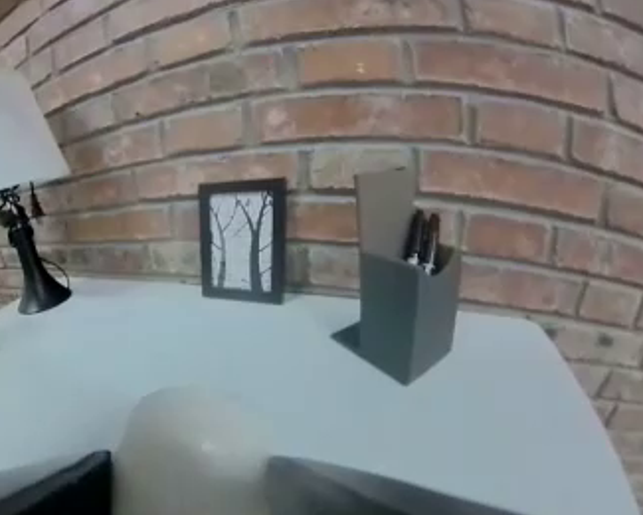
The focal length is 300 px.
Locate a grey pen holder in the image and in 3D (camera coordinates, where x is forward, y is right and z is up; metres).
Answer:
(402,296), at (0.241, 0.063, -0.028)

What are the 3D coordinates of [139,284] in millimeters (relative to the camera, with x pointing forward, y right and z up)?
(414, -284, -35)

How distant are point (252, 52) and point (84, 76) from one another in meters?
0.257

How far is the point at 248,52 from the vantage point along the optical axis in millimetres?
320

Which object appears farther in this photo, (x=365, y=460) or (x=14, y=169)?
(x=14, y=169)

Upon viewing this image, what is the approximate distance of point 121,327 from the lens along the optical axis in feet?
0.963

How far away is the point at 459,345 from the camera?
315mm

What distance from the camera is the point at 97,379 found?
208 millimetres

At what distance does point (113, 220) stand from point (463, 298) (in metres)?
0.510

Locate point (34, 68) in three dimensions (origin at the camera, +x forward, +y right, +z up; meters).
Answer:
(0.318, -0.423, 0.351)

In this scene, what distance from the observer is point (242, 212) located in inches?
14.30

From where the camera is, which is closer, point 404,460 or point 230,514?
point 230,514

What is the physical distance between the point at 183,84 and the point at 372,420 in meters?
0.413

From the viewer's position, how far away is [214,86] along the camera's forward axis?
0.333 metres

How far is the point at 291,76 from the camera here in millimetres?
327

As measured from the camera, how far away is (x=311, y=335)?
31.4 cm

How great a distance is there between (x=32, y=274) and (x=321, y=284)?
435 mm

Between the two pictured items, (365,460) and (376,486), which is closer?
(376,486)
